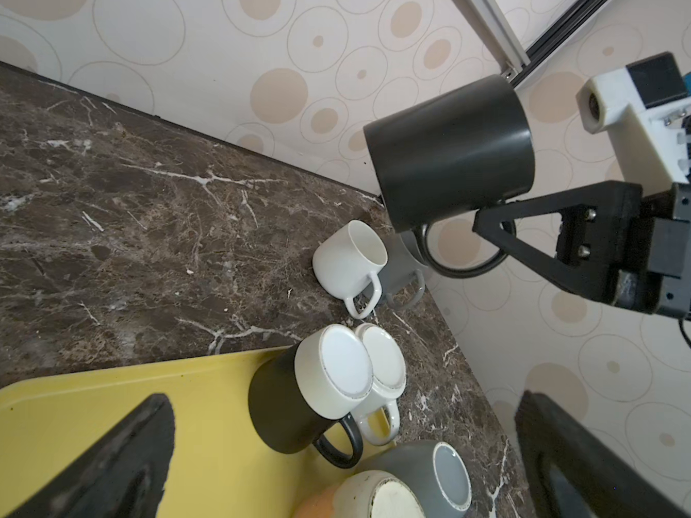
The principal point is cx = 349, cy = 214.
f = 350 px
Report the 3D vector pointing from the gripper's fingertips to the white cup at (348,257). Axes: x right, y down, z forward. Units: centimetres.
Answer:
(0.4, 0.1, 40.4)
